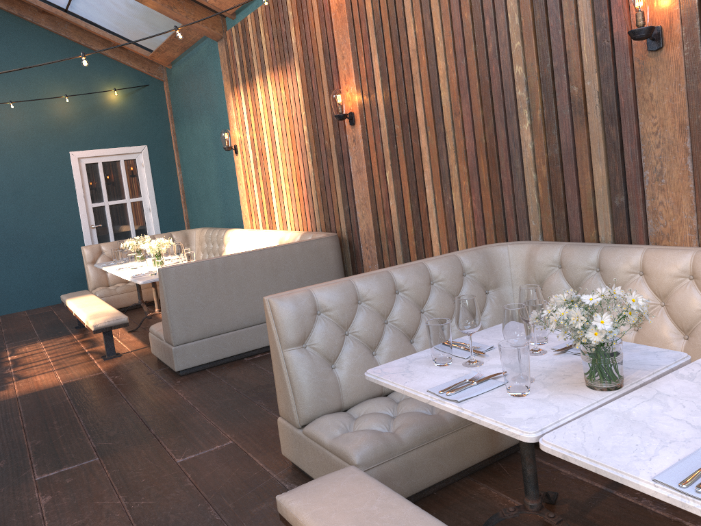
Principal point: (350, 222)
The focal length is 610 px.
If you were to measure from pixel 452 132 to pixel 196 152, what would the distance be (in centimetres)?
577

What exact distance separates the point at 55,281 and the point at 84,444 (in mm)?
6051

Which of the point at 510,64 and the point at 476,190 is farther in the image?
the point at 476,190

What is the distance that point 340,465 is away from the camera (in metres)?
2.48

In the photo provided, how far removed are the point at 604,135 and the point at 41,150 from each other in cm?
815

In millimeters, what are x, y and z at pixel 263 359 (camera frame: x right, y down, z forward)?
(-700, 1099, 4859)

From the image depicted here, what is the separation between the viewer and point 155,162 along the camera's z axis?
9.70m

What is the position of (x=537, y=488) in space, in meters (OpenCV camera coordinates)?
(0.66, 0.94, 2.13)

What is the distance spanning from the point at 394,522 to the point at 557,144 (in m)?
2.40

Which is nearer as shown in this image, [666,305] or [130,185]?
[666,305]

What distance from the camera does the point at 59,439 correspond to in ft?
12.2

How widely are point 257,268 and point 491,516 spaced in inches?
124

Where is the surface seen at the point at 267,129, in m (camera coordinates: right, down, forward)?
(-0.92, -1.02, 6.69)

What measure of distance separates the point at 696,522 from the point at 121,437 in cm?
300

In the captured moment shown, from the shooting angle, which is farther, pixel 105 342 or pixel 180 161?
pixel 180 161

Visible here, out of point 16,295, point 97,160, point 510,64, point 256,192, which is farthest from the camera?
point 97,160

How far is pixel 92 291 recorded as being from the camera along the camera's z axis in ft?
25.6

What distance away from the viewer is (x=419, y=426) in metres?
2.56

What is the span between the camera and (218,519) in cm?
260

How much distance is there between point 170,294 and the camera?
462cm

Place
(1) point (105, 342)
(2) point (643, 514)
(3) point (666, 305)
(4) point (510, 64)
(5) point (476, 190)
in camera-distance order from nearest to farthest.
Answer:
(2) point (643, 514) → (3) point (666, 305) → (4) point (510, 64) → (5) point (476, 190) → (1) point (105, 342)

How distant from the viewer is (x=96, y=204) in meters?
9.27

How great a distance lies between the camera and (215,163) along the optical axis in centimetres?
842
